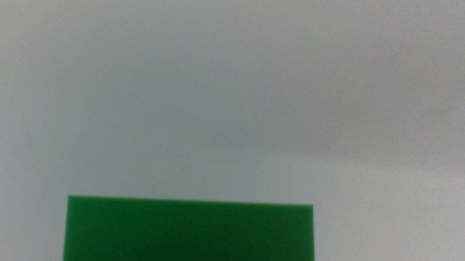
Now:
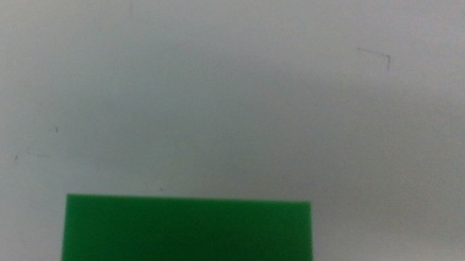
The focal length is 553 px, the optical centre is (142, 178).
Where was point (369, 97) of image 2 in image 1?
[243, 192]
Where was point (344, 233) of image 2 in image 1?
out of view
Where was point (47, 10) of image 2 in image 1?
out of view
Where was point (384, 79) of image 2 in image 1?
[256, 174]
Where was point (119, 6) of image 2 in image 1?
[38, 131]
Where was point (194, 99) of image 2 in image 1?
hidden
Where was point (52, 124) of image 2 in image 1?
out of view
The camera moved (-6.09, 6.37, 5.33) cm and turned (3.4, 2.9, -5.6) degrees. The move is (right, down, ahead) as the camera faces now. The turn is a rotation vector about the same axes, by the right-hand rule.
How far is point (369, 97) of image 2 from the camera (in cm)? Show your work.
Match in image 1: (243, 192)
Lens distortion: small
Corrected for the turn = (243, 192) rotated by (-3.4, -2.9, 5.6) degrees = (211, 233)
Shift in x = 211 - 369 = -158 px
Pixels from centre = 211 - 142 = 69 px
Depth = (focal length * move right - pixels from centre * move ahead) / shift = (553 * (-6.09) - 69 * 5.33) / (-158) = (-3367.77 - 367.77) / (-158) = -3735.54 / (-158) = 23.6 cm
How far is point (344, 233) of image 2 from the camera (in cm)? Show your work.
Match in image 1: out of view, so can't triangulate
Depth by eye ~ 21.6 cm
